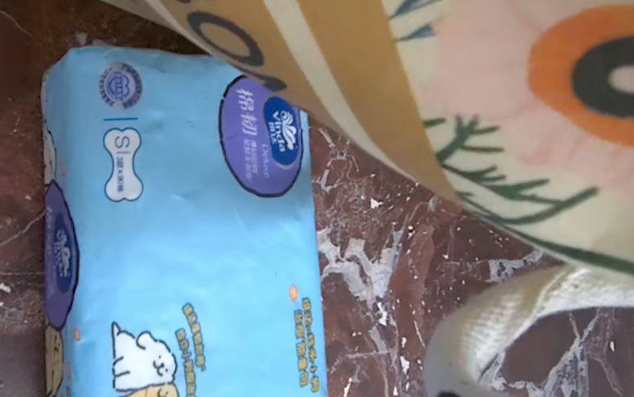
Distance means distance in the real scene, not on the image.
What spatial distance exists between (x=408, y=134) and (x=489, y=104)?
0.064 feet

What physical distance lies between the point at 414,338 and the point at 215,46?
249mm

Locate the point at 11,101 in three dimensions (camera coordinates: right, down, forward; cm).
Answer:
(-12.2, -3.6, 19.4)

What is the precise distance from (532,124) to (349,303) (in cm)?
21.8

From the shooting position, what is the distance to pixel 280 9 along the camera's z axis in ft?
0.369

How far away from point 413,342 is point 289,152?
17.6 centimetres

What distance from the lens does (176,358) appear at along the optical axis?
0.181 meters

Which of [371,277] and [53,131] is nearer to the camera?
[53,131]

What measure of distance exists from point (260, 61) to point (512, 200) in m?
0.063

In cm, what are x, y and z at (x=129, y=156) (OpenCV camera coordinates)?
(-6.3, -1.3, 17.2)

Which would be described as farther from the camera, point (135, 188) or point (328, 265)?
point (328, 265)

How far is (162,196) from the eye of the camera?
17.8cm

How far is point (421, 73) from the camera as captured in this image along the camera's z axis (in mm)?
111

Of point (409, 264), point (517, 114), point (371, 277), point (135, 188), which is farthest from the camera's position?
point (409, 264)

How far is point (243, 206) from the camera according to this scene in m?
0.198

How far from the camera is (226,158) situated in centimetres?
19.3

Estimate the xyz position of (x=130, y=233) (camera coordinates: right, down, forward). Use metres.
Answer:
(-0.062, 0.011, 0.172)

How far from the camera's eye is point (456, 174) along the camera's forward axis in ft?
0.423

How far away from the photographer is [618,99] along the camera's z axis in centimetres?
9.9

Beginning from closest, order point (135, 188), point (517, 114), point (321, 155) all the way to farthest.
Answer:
point (517, 114), point (135, 188), point (321, 155)

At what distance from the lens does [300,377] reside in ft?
0.707

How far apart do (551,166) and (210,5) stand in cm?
7.8

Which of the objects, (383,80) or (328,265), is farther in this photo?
(328,265)
